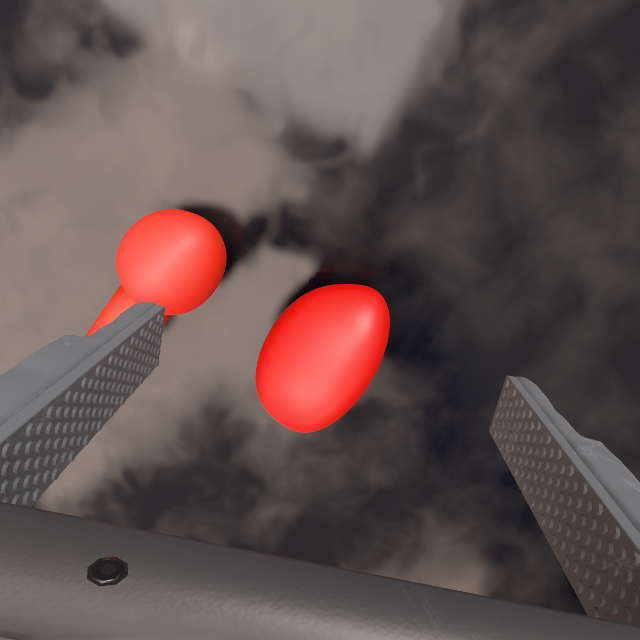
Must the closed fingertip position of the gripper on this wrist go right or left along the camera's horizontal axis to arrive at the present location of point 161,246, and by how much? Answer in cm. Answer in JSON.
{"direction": "left", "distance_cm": 7.6}

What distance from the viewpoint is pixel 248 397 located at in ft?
1.056

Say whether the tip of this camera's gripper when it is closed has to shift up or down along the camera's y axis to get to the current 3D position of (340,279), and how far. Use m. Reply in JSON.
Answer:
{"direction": "up", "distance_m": 0.041}

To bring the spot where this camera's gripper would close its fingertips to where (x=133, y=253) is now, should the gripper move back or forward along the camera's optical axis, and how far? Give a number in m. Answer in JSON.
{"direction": "forward", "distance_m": 0.047}

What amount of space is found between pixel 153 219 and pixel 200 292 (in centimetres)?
4.1

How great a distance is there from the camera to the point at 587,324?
0.302 meters

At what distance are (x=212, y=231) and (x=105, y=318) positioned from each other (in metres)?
0.075

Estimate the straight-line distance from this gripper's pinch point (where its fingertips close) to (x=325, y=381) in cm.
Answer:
5.0

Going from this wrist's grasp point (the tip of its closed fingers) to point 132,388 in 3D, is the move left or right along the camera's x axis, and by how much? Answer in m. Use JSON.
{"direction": "left", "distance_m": 0.066}

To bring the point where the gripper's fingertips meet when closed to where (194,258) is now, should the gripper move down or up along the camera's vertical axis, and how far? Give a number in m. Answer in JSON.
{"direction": "up", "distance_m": 0.047}

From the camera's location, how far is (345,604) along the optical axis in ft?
0.226

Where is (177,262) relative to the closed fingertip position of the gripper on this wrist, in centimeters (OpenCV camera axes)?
(-6.9, -4.5, 4.2)

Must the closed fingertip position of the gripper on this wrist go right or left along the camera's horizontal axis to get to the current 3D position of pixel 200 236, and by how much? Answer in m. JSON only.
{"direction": "left", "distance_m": 0.059}

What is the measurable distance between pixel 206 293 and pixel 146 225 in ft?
0.139

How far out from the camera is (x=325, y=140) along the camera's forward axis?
0.915 ft

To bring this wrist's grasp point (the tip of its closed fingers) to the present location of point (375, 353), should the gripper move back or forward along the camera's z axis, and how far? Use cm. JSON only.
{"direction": "forward", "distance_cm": 5.3}

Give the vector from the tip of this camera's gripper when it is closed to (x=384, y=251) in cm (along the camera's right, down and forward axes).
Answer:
(3.1, -5.5, 8.7)

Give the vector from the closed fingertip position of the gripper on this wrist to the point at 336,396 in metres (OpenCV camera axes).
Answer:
(0.004, 0.017, 0.051)

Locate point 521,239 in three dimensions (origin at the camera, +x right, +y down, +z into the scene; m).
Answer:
(0.106, -0.042, 0.290)

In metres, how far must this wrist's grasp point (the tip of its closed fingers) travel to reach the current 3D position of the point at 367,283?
0.102
